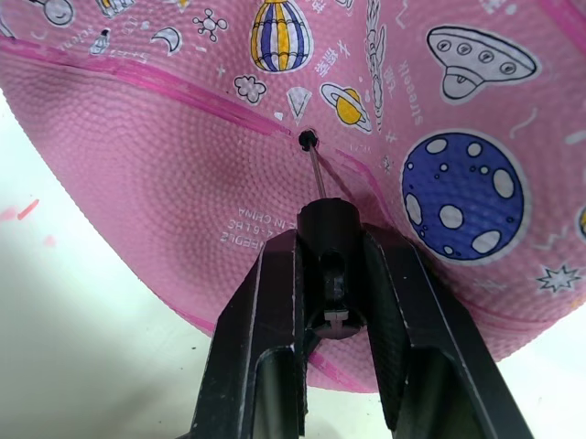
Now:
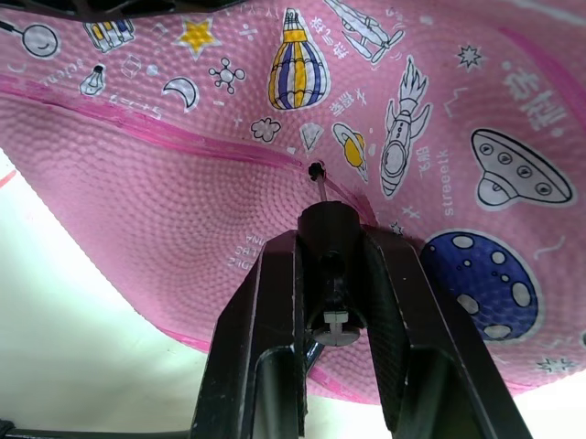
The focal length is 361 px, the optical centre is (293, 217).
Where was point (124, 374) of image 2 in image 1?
[121, 375]
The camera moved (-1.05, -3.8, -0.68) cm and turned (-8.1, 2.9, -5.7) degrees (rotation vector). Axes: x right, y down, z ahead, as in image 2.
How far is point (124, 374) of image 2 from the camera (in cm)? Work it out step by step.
Same point in image 1: (121, 375)
Lens distortion: small
With the camera's turn undone = (121, 375) rotated by (8.1, -2.9, 5.7) degrees = (95, 303)
Disparity in y = 303 − 374 = -71 px
Pixels from centre = 303 − 217 = 86 px
Depth = (focal length × move down − pixels from centre × move ahead) / disparity = (361 × (-3.8) − 86 × (-0.68)) / (-71) = (-1371.8 − (-58.48)) / (-71) = -1313.32 / (-71) = 18.5 cm
